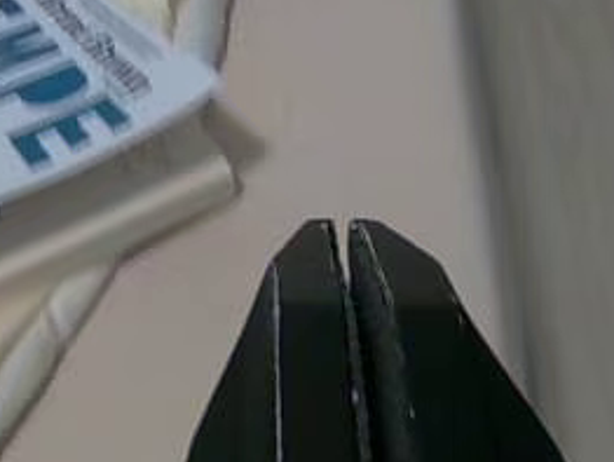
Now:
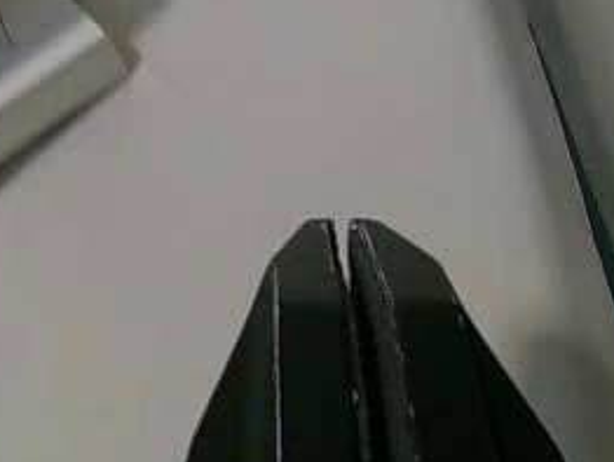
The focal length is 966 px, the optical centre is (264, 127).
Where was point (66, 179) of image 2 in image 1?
[181, 265]
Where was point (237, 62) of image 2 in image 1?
[311, 210]
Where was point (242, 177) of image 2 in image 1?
hidden
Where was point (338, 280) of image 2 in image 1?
on the gripper
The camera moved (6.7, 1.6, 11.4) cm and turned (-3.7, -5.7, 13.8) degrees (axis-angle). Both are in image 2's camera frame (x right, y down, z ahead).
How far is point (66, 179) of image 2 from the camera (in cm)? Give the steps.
Same point in image 1: (181, 265)
Lens distortion: small
With the camera's turn undone = (181, 265) rotated by (3.7, 5.7, -13.8) degrees = (304, 206)
Shift in x = 304 - 66 = 238 px
Pixels from centre = 304 - 264 = 40 px
Depth = (focal length × move right - pixels from centre × move ahead) / shift = (966 × 6.7 - 40 × 11.4) / 238 = (6472.2 - 456) / 238 = 6016.2 / 238 = 25.3 cm
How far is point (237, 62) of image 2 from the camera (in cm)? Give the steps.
Same point in image 1: (311, 210)
Lens distortion: small
With the camera's turn undone = (311, 210) rotated by (3.7, 5.7, -13.8) degrees = (418, 123)
Shift in x = 418 - 237 = 181 px
Pixels from centre = 418 - 264 = 154 px
Depth = (focal length × move right - pixels from centre × move ahead) / shift = (966 × 6.7 - 154 × 11.4) / 181 = (6472.2 - 1755.6) / 181 = 4716.6 / 181 = 26.1 cm
